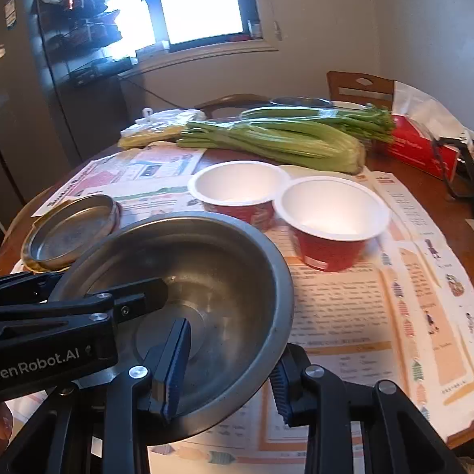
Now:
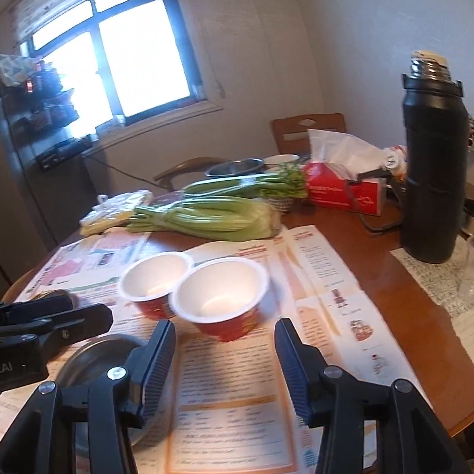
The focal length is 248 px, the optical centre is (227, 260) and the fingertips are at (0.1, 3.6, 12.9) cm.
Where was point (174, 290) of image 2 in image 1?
[276, 198]
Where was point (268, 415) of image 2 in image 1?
[385, 365]
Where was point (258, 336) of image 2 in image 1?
[364, 270]
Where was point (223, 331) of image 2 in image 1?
[336, 256]
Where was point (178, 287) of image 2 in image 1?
[281, 195]
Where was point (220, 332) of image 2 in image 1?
[331, 257]
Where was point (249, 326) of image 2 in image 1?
[358, 257]
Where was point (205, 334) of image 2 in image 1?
[308, 258]
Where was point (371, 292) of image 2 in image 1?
[457, 252]
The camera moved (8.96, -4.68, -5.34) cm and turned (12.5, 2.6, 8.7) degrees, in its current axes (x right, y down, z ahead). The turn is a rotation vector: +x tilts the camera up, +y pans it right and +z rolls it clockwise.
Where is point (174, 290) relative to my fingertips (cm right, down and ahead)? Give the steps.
In image 1: (276, 198)
Lens distortion: small
Without the rotation = (276, 198) rotated by (-12.5, -2.6, -8.7) degrees = (258, 248)
Parallax in x = 258 - 174 = 84 px
Pixels from centre = 258 - 227 = 31 px
Depth = (focal length * move right - pixels from centre * move ahead) / parallax = (248 * 8.96 - 31 * (-5.34)) / 84 = (2222.08 - (-165.54)) / 84 = 2387.62 / 84 = 28.4 cm
Right of the camera = (x - centre x) * depth / focal length = (174 - 227) * 28.4 / 248 = -6.1 cm
Down from the camera = (y - centre y) * depth / focal length = (290 - 260) * 28.4 / 248 = 3.4 cm
From the fingertips = (right, down, depth) - fingertips = (-6.1, 3.4, 28.4) - (0.1, 3.6, 12.9) = (-6.2, -0.2, 15.5) cm
Would closing now pinch that exact spot? no
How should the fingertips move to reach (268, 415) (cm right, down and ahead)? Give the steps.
In image 1: (385, 365)
Lens distortion: too large to triangulate
Depth: about 18.8 cm
Right of the camera: about 3.7 cm
Down from the camera: about 13.8 cm
From the fingertips = (right, down, depth) - fingertips = (3.7, 13.8, 18.8) - (0.1, 3.6, 12.9) = (3.6, 10.2, 5.9) cm
Would closing now pinch that exact spot? no
